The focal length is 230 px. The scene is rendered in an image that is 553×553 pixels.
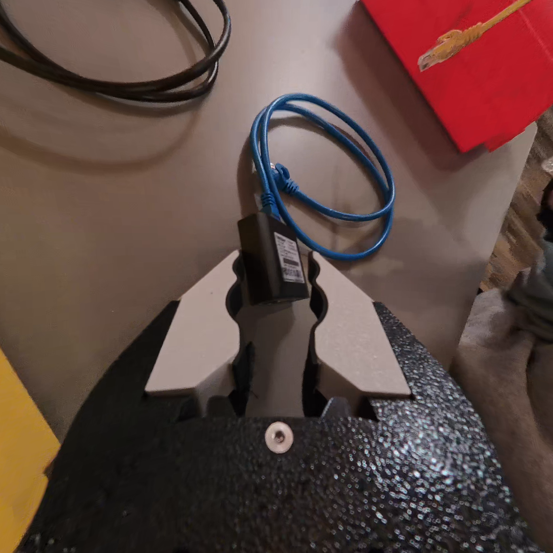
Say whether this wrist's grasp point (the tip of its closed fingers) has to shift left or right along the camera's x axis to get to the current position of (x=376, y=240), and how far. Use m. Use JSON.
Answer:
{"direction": "right", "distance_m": 0.097}

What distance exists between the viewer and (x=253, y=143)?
0.582 ft

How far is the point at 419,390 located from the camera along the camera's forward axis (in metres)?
0.063

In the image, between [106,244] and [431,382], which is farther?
[106,244]

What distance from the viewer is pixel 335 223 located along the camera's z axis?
0.694 feet

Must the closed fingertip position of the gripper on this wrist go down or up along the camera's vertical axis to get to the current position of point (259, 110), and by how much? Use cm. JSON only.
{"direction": "up", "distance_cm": 13.5}

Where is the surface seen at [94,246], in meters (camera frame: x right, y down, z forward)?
(-0.107, -0.017, 0.136)

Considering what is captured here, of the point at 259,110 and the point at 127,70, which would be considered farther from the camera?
the point at 259,110

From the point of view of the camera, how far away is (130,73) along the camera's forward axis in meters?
0.171

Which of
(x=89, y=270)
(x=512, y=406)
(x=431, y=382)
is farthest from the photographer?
(x=512, y=406)

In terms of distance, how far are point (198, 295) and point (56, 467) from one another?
0.059m

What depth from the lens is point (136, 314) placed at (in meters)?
0.136

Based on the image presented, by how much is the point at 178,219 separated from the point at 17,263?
0.275ft

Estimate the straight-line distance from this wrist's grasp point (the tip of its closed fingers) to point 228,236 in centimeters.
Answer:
4.2

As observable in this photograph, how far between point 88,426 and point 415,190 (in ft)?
1.074

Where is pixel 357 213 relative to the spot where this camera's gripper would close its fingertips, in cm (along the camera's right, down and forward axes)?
(7.8, -4.6, 7.3)

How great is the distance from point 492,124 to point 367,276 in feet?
0.898

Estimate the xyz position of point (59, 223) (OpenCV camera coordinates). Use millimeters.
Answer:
(-124, -30, 132)

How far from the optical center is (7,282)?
4.63 inches

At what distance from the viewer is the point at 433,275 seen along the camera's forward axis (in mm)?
244

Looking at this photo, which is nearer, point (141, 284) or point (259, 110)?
point (141, 284)

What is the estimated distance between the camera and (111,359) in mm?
126

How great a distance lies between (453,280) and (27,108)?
0.378 metres

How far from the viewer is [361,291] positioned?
0.099 meters

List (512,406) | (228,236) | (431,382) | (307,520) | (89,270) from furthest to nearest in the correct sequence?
(512,406)
(228,236)
(89,270)
(431,382)
(307,520)

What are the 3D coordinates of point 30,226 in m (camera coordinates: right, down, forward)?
(-0.135, -0.028, 0.127)

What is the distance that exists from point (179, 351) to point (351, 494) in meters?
0.056
